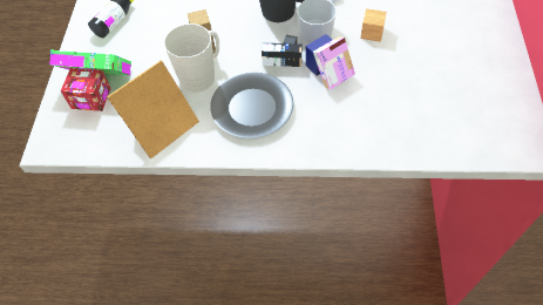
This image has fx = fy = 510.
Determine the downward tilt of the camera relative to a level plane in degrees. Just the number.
57
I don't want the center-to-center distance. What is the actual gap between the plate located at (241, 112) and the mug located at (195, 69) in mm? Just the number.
23
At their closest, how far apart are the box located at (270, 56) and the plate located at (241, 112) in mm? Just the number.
33
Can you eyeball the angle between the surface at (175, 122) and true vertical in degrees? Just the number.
32
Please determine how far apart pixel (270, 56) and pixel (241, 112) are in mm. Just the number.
147
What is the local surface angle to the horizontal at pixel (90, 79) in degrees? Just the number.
1
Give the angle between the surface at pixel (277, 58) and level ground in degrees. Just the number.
89
